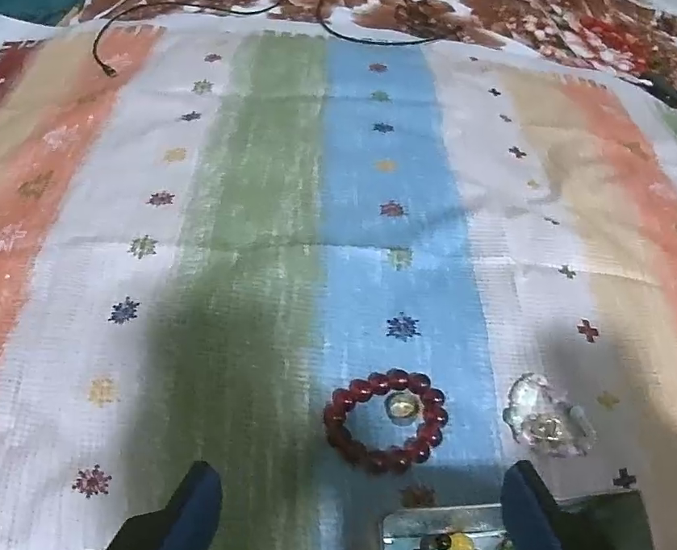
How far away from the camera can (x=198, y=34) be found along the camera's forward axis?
0.585 m

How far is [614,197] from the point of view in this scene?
457 mm

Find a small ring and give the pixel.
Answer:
(403, 408)

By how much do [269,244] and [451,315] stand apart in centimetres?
14.1

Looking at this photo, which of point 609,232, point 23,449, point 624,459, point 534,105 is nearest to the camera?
point 23,449

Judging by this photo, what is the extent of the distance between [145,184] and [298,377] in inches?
8.80

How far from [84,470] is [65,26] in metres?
0.670

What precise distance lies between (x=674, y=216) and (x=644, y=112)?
25.4cm

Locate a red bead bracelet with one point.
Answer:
(344, 432)

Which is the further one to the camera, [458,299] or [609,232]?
[609,232]

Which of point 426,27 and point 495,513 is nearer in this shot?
point 495,513

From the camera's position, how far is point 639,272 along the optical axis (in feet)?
1.283

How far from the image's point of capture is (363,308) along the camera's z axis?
1.110 ft

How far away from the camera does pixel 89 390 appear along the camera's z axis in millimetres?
274

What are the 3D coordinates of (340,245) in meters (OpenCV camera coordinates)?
(0.001, -0.022, 0.372)

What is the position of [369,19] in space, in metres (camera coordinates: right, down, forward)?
(0.040, -0.379, 0.662)

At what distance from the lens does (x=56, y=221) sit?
363mm

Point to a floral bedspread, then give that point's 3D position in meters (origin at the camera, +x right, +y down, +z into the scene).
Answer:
(554, 9), at (0.374, -0.494, 0.742)

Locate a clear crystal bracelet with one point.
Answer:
[546, 424]

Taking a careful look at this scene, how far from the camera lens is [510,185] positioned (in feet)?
1.451

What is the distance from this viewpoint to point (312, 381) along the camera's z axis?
0.298 m
